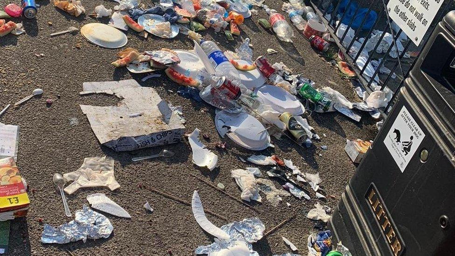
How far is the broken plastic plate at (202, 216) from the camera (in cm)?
336.9
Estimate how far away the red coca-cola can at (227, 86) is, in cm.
439.1
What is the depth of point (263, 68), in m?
5.027
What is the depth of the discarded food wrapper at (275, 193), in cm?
384.2
